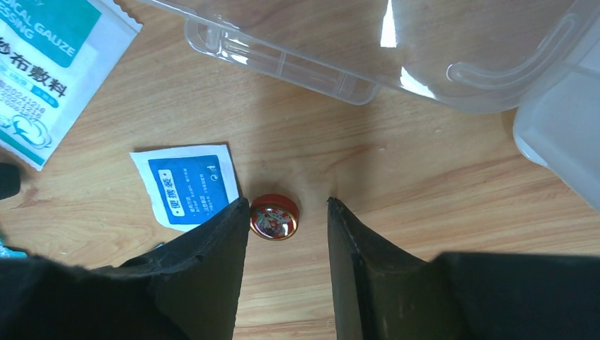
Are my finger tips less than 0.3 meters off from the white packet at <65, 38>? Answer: yes
